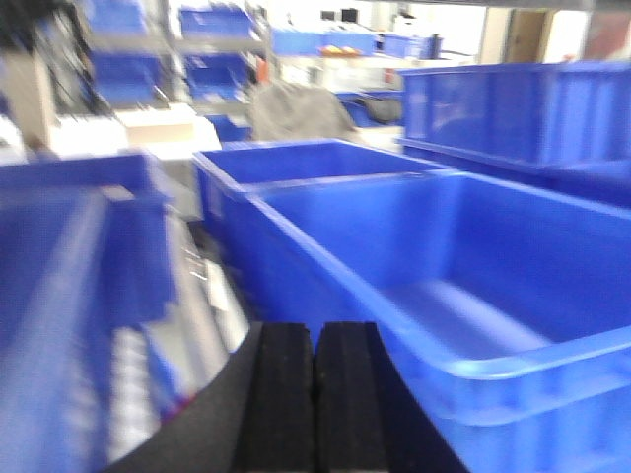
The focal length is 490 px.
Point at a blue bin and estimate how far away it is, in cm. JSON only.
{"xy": [530, 113], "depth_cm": 79.3}
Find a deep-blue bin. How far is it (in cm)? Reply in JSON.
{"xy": [491, 281], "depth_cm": 64.9}
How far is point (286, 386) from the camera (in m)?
0.093
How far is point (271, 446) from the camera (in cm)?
7.6
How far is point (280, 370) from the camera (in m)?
0.098
